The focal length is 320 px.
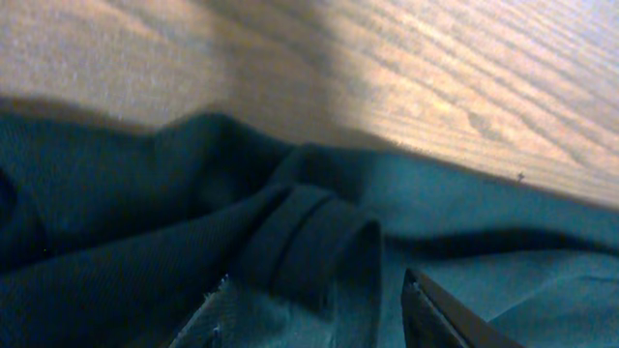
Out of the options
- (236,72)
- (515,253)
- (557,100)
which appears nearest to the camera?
(236,72)

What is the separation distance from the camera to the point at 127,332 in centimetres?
10.6

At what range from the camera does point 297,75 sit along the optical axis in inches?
5.88

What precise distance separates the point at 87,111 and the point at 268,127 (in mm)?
71

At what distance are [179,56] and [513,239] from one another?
0.21 m

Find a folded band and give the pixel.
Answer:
(309, 241)

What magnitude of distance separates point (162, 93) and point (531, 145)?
21.8cm

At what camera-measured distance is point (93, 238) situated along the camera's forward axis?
11.3cm

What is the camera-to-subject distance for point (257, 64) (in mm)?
143

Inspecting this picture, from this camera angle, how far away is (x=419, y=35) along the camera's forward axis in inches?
6.84

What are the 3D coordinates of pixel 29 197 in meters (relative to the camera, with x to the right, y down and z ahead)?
(-0.095, 0.008, 0.105)

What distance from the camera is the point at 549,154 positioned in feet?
0.68

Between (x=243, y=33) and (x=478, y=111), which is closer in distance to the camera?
(x=243, y=33)

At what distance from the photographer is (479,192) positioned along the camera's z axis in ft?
0.60

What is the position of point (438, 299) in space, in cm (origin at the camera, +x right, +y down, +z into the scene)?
(2.9, 2.9, 7.2)

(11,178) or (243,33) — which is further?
(243,33)

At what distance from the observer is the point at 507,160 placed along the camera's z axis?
19.5 cm

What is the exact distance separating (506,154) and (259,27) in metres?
0.16
